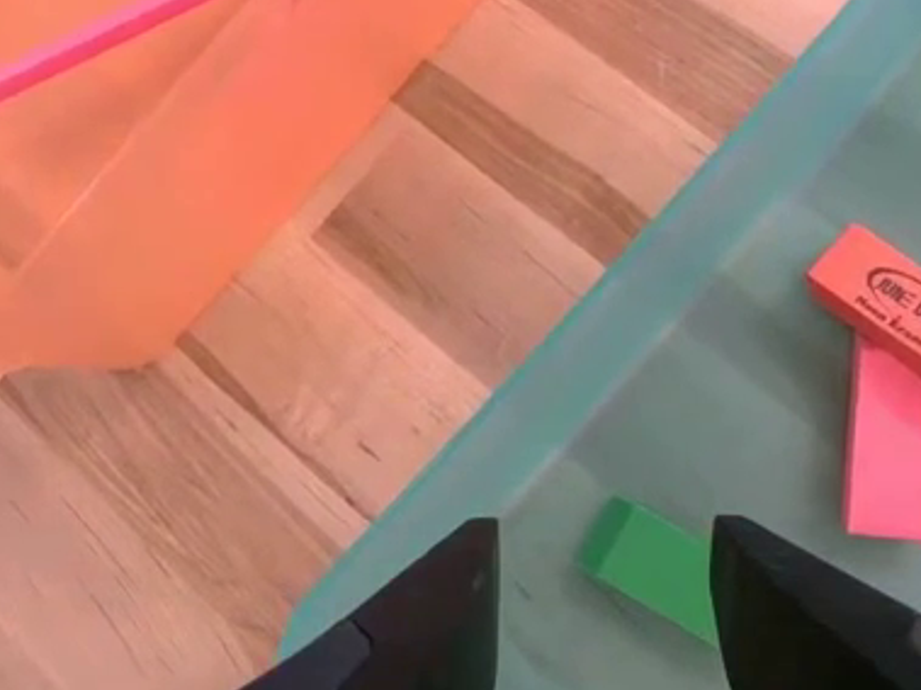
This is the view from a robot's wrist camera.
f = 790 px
Q1. Turn this picture through a full turn: is the green eraser @ x=652, y=572 then on the left or right of it?
[A] right
[B] left
A1. [A] right

Q2. If a crop box centered on the green eraser @ x=652, y=572 were slid until it was centered on the pink eraser @ x=893, y=443, would it slide left or right?
[A] right
[B] left
A2. [A] right

Q3. Which of the gripper's sides, right or left, faces away from the pink eraser @ x=893, y=443 from the wrist camera's view?
[A] left
[B] right
A3. [A] left

